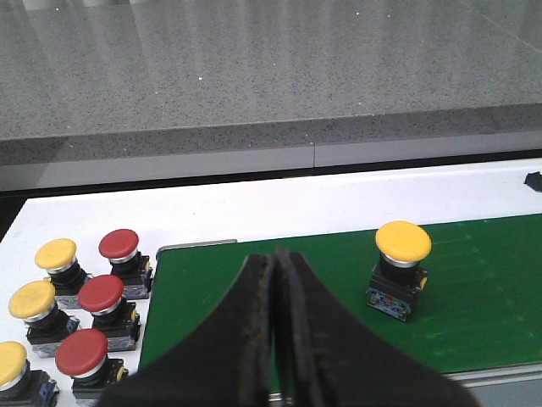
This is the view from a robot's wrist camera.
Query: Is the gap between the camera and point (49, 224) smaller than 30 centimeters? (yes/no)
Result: No
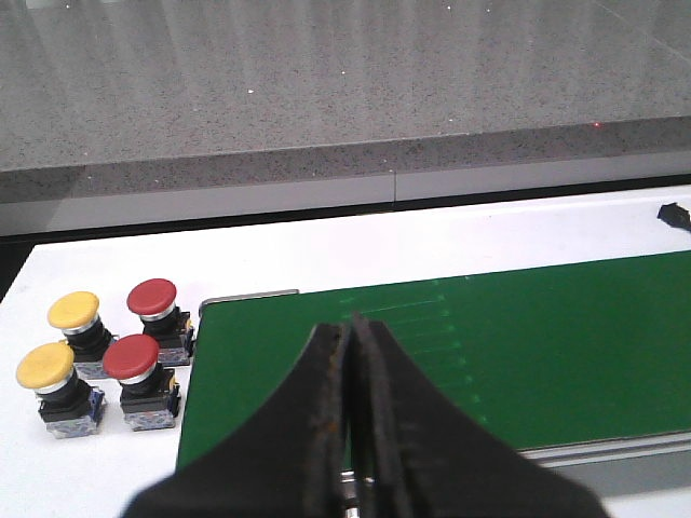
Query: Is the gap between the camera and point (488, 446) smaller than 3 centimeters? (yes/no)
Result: No
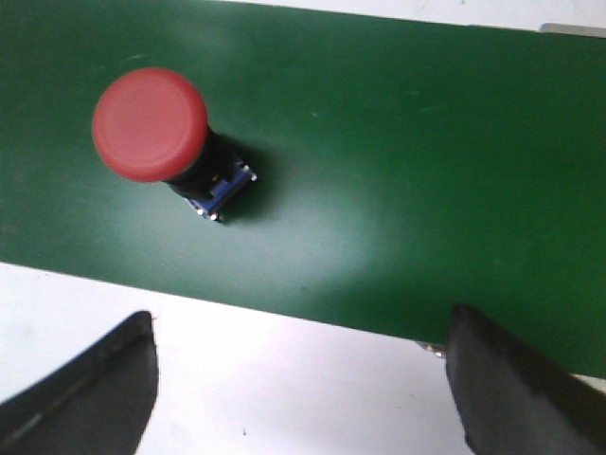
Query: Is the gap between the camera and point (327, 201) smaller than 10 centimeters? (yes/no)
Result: No
